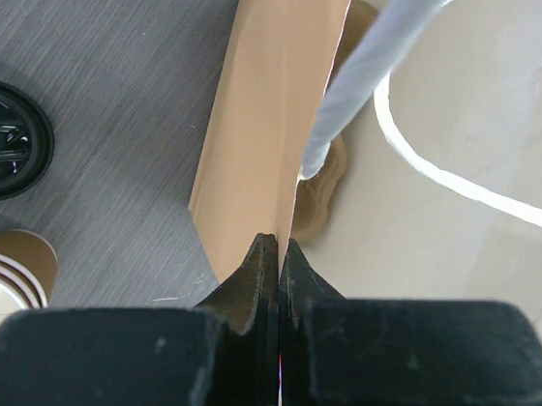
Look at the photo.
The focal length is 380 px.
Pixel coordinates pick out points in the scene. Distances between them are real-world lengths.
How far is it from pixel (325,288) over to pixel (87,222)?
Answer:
30.4 cm
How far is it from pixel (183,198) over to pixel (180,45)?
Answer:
13.6 cm
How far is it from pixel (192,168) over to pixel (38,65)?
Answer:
14.5 cm
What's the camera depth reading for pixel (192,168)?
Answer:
35.5 cm
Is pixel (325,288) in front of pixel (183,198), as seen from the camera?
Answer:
yes
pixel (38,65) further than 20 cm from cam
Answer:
yes
